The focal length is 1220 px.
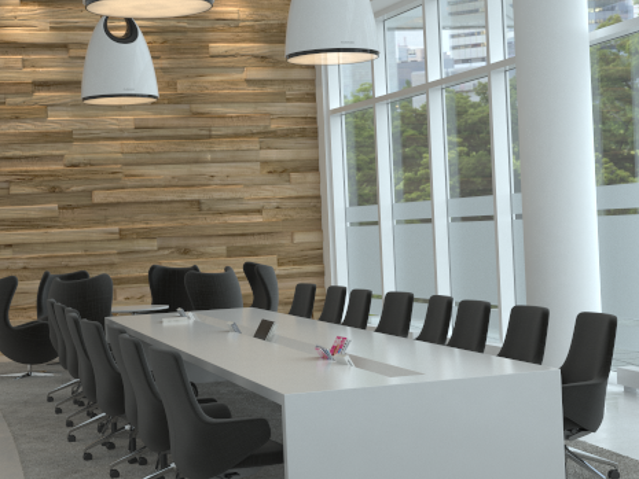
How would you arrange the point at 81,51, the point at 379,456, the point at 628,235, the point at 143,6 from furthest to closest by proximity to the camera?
the point at 81,51 → the point at 628,235 → the point at 143,6 → the point at 379,456

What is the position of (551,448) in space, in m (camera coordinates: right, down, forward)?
(1.21, 1.09, 6.33)

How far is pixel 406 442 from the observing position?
6085 millimetres

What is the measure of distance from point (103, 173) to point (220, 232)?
5.95ft

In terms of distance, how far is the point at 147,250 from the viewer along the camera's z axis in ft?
55.8

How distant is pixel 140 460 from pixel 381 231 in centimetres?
825

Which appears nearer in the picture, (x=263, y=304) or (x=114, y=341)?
(x=114, y=341)

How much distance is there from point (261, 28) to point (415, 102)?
10.8 feet

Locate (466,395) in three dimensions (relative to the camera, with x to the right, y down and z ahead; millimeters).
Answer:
(748, 796, 6185)

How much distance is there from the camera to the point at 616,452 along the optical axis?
773cm

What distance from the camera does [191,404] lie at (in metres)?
5.92

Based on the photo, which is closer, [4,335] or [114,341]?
[114,341]

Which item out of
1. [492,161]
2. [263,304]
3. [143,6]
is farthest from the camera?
[263,304]

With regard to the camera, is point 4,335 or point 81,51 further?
point 81,51

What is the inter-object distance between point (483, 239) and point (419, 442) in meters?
7.77

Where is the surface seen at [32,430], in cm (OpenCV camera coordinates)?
(-229, 153, 983)

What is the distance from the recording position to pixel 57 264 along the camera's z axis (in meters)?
16.7

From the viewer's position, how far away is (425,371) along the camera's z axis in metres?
6.54

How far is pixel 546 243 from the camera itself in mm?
10582

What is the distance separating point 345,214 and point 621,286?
22.6 ft

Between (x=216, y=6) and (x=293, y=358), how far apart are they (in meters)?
10.7

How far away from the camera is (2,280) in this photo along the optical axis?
1347cm

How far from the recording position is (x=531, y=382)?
630cm
